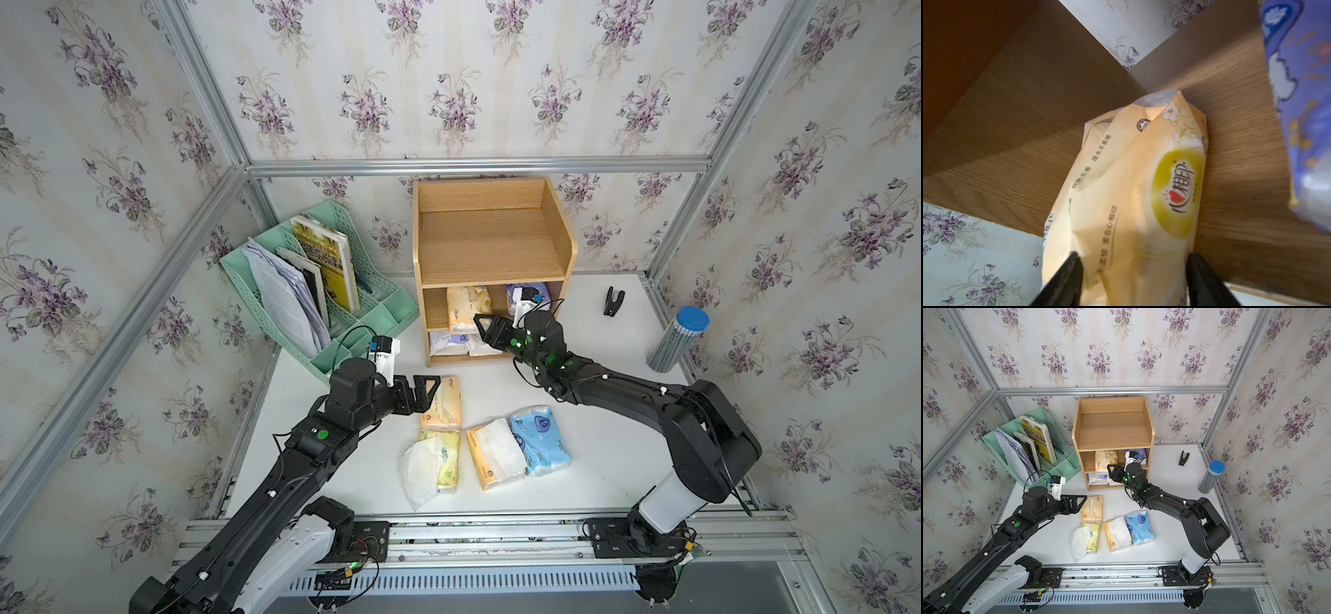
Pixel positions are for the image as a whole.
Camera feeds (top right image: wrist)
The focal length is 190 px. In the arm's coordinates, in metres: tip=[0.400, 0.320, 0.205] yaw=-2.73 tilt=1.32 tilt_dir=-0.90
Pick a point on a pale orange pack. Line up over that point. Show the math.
Pale orange pack: pixel (1131, 177)
Going straight down, the gripper lands at: (1130, 263)
Offset right in the picture ≈ 0.019 m
Offset up in the picture ≈ 0.029 m
Picture right, in the arm's axes = (cos(yaw), sin(yaw)) = (cos(-2.73), sin(-2.73)) = (-0.916, -0.400)
Picture up, in the arm's axes = (-sin(yaw), cos(yaw)) = (0.400, -0.916)
Move = offset right × picture right + offset up × picture up = 0.019 × (-0.916, -0.400) + 0.029 × (0.400, -0.916) = (-0.006, -0.034) m
Goal = tip + move = (0.400, 0.320) + (-0.006, -0.034) = (0.394, 0.286) m
Length of the move = √((-0.006)² + (-0.034)²) = 0.035 m
Lined up already (within 0.02 m)? 0.035 ≥ 0.02, so no
